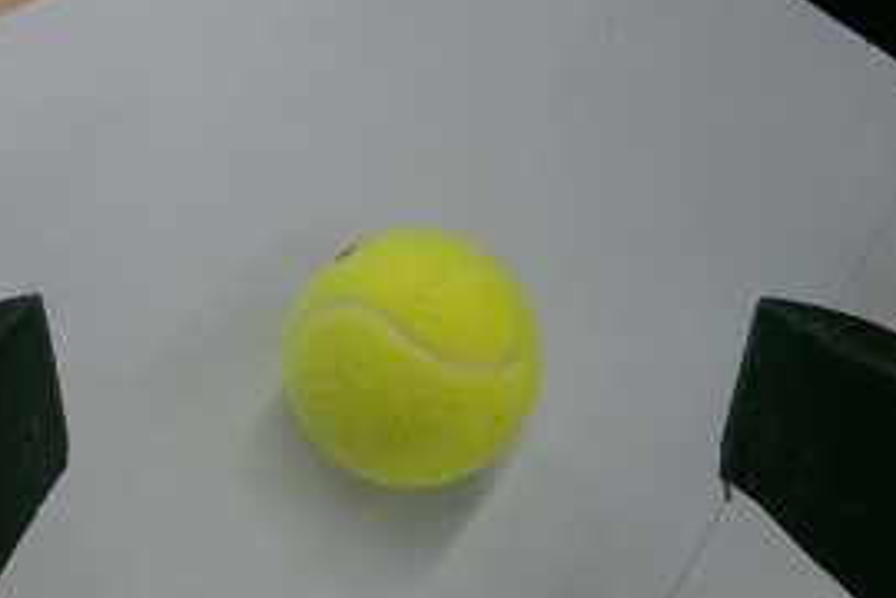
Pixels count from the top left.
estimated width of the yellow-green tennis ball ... 6.2 cm
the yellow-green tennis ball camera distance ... 16.2 cm
